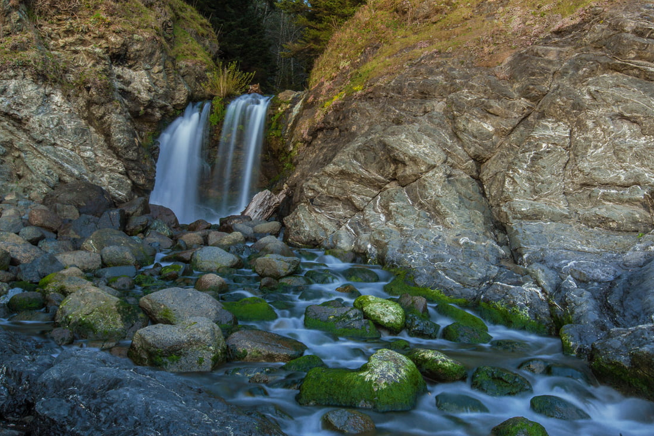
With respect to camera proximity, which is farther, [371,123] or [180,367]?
[371,123]

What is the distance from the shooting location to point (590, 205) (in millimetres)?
9296

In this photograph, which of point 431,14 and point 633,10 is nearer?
point 633,10

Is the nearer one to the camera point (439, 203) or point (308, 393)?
point (308, 393)

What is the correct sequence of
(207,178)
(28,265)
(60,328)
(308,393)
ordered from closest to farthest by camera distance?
(308,393) < (60,328) < (28,265) < (207,178)

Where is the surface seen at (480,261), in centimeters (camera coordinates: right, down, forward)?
(291, 83, 930)

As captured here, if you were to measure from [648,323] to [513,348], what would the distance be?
1763 millimetres

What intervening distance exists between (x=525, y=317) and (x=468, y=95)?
5980 mm

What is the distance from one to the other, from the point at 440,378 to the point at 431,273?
11.7ft

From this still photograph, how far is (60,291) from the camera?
8230 millimetres

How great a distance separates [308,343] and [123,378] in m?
2.94

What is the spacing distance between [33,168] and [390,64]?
9520 millimetres

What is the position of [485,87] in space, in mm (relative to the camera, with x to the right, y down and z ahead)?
(3709, -3045, 11523)

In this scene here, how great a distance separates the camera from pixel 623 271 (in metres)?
7.73

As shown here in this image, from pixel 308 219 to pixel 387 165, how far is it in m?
2.30

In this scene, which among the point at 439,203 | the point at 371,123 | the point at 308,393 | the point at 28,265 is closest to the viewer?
the point at 308,393

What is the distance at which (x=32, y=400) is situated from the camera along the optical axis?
15.3 ft

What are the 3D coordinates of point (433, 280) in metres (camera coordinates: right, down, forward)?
(1.99, 1.16, 9.21)

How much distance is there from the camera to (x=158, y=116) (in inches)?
610

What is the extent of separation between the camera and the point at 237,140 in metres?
16.1

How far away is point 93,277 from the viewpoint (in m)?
9.30

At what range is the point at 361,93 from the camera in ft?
44.4

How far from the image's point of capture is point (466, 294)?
870 cm
